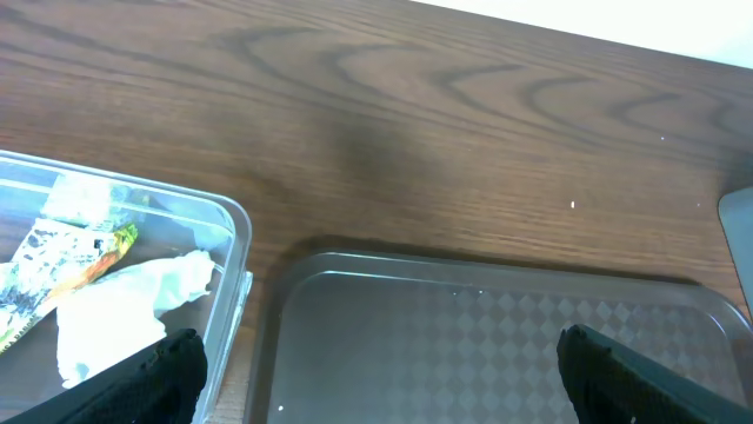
find the forward offset of the crumpled tissue seen at (118, 312) from the fingertips along the gripper's axis
I need it in millimeters. Just the number.
107
How far ahead of the fingertips is the wrapper seen at (71, 254), measured along the gripper's pointing direction? I need it in millimeters. Just the number.
113
sideways move needed to align with the wrapper seen at (71, 254)? I need it in millimeters. Just the number. Count right as positive.
-177
